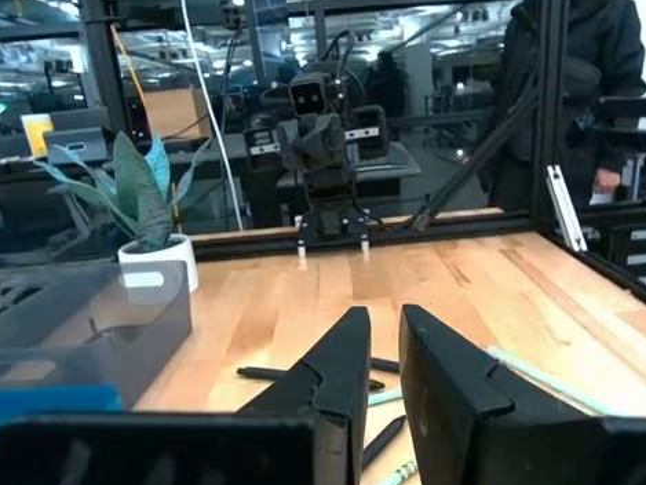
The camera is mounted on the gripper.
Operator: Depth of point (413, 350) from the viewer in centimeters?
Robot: 8.7 cm
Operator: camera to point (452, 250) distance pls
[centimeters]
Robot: 71.0 cm
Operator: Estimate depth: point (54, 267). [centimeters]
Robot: 304.0 cm
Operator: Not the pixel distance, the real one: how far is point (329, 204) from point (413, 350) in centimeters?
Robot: 67.2 cm
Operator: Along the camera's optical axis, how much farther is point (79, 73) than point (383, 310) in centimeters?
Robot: 268.6 cm
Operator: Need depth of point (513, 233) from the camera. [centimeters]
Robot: 75.9 cm
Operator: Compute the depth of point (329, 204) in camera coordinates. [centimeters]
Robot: 75.4 cm
